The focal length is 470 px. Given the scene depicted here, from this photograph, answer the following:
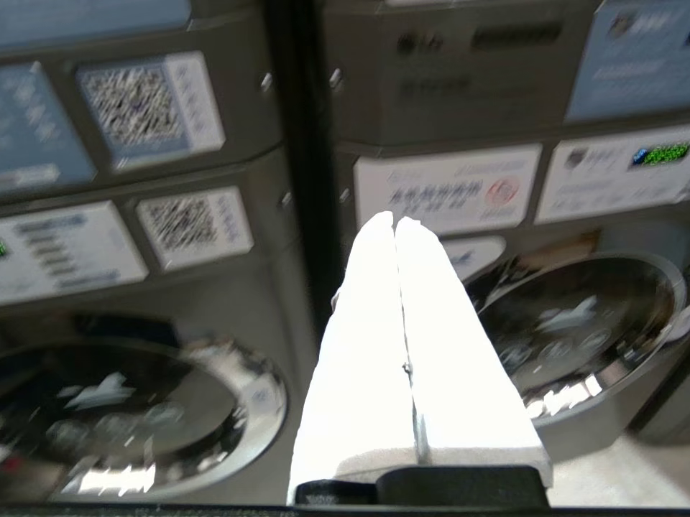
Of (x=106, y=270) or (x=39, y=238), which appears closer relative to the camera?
(x=39, y=238)

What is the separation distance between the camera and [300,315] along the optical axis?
670mm

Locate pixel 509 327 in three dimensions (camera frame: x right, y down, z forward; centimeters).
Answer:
(25.9, 10.8, 73.8)

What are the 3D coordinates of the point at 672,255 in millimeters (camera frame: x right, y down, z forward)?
(475, -4, 672)

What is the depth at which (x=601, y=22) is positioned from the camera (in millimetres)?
400

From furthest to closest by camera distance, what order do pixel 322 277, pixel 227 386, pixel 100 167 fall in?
pixel 227 386
pixel 322 277
pixel 100 167

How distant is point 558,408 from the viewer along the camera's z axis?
0.93 m

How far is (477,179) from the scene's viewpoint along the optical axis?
504mm

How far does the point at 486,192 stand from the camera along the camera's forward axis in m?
0.52

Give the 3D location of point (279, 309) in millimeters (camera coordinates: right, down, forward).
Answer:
(-87, 68, 631)

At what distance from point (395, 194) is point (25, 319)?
465 millimetres

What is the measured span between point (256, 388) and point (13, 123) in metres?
0.49

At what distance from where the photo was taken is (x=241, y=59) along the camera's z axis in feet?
1.33

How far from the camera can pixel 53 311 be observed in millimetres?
557

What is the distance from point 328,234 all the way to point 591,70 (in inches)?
13.07

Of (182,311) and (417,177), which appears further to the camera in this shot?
(182,311)

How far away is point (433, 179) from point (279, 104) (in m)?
0.17

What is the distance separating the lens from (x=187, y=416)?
763mm

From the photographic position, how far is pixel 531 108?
0.45 m

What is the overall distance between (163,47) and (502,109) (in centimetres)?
30.3

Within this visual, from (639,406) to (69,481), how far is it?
116.9 cm

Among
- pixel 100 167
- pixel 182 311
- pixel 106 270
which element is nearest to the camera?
pixel 100 167

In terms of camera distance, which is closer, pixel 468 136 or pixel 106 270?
pixel 468 136
